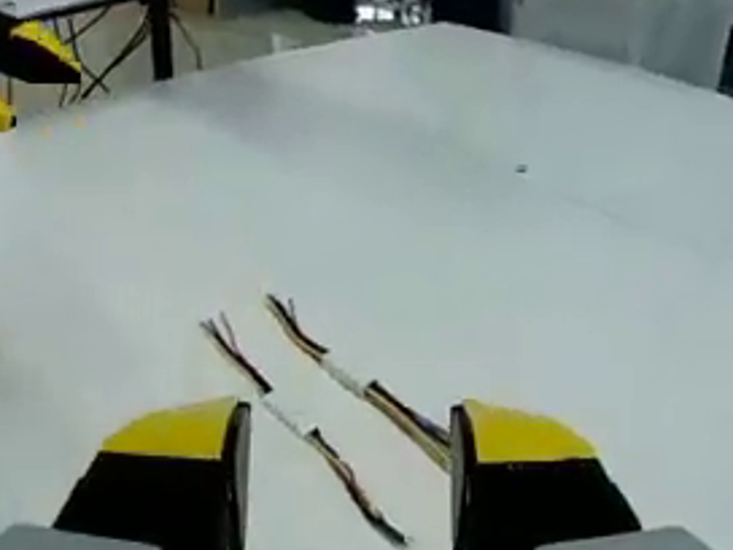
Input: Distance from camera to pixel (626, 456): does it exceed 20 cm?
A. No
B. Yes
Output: B. Yes
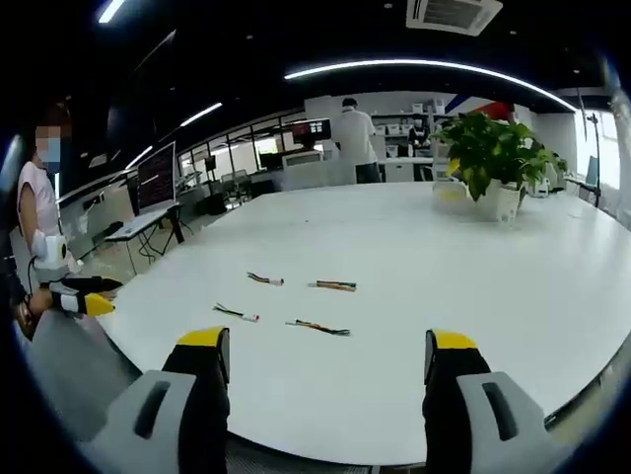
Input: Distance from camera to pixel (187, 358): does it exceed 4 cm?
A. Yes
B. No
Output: A. Yes
